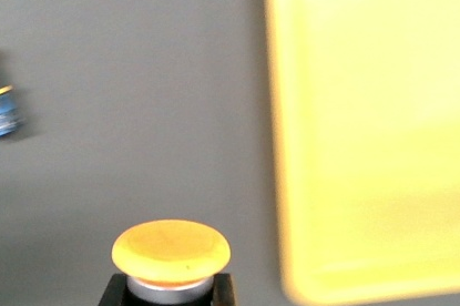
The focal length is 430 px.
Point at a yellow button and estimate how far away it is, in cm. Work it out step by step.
Location: (161, 252)
Endpoints: (112, 252), (230, 252)
Size in the image = 230 - 112 = 118 px
Real size ≈ 3.8 cm
Distance = focal length · real size / size in the image = 430 · 3.8 / 118 = 13.8 cm
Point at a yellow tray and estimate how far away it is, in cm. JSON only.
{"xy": [405, 24], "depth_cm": 37.9}
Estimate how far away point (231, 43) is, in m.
0.38
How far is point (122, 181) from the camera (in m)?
0.41
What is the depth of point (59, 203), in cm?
41.4
